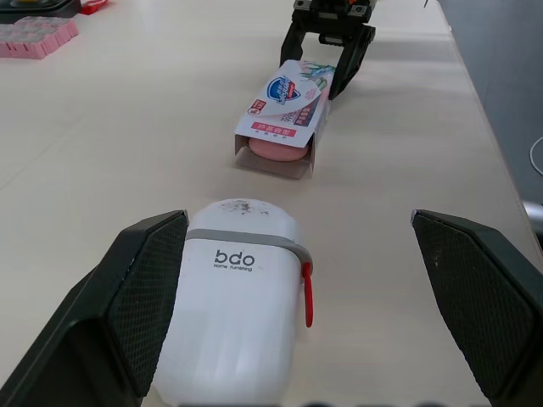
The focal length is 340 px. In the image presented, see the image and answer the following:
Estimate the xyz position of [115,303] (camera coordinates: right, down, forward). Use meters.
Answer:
(-0.028, 0.018, 0.059)

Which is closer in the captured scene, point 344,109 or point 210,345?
point 210,345

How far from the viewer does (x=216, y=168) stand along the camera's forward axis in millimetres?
255

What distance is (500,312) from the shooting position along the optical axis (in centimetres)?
6.5

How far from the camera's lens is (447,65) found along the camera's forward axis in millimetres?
377

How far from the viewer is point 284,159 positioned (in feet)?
0.84

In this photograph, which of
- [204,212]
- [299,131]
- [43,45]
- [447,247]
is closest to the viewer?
[447,247]

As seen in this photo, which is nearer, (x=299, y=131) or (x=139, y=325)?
(x=139, y=325)

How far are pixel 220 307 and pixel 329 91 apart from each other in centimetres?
22.2

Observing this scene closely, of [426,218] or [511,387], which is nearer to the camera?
[511,387]

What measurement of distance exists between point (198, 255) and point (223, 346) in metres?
0.05

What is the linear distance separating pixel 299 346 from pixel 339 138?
0.18 metres

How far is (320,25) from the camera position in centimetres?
32.4

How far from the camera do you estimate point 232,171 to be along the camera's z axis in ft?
0.83

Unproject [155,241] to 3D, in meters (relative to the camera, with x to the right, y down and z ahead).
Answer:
(-0.027, 0.009, 0.076)

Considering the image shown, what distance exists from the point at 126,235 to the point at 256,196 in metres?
0.16

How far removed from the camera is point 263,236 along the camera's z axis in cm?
17.1

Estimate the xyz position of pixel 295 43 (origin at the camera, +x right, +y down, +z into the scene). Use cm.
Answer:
(2.3, -16.0, 33.5)

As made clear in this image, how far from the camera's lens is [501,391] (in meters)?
0.07

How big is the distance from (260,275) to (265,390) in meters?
0.05

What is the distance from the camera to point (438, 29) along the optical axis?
1.517ft

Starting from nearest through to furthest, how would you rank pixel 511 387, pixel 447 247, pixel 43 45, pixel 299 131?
pixel 511 387, pixel 447 247, pixel 299 131, pixel 43 45

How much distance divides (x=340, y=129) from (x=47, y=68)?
36.1 cm
